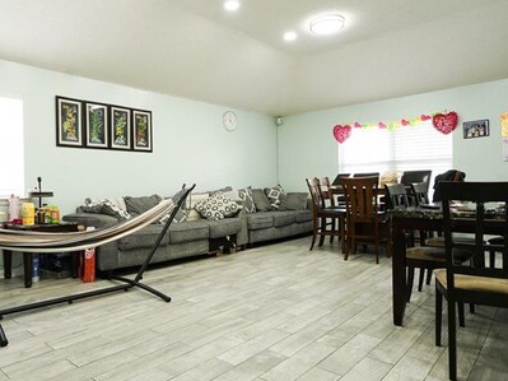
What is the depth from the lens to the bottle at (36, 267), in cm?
350.2
